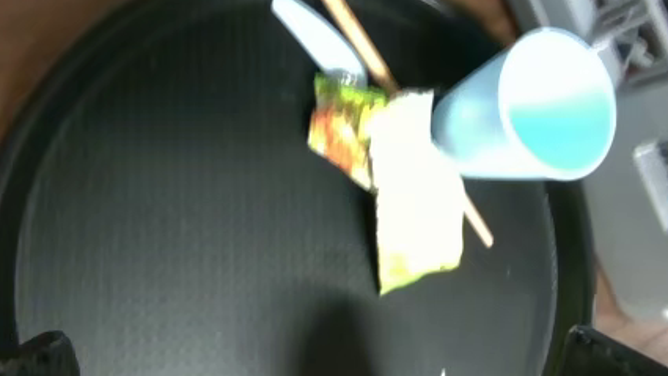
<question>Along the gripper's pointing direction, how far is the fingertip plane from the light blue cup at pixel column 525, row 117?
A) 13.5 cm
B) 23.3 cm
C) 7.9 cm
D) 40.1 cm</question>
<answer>B)</answer>
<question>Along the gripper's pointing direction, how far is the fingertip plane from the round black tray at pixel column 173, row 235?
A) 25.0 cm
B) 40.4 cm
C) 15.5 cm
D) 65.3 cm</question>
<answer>C)</answer>
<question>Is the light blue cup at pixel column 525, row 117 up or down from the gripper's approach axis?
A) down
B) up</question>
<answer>A)</answer>
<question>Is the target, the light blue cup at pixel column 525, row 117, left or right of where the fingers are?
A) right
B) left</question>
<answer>A)</answer>
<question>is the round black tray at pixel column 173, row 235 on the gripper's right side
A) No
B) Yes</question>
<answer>A)</answer>
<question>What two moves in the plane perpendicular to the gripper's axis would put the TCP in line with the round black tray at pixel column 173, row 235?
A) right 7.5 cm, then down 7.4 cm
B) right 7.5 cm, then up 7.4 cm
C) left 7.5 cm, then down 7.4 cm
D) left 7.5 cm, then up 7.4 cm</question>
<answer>C)</answer>
